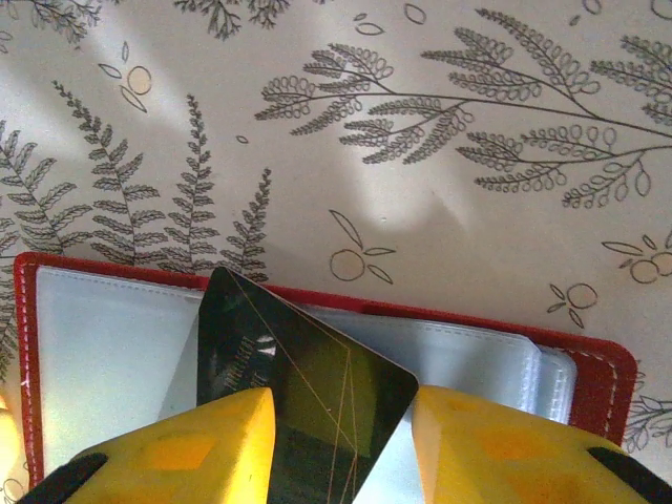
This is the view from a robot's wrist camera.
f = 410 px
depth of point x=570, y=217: 9 cm
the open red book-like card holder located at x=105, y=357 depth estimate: 11 cm
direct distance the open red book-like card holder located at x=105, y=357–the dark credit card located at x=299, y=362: 6 cm
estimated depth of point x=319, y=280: 10 cm
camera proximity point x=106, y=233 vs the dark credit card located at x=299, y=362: The dark credit card located at x=299, y=362
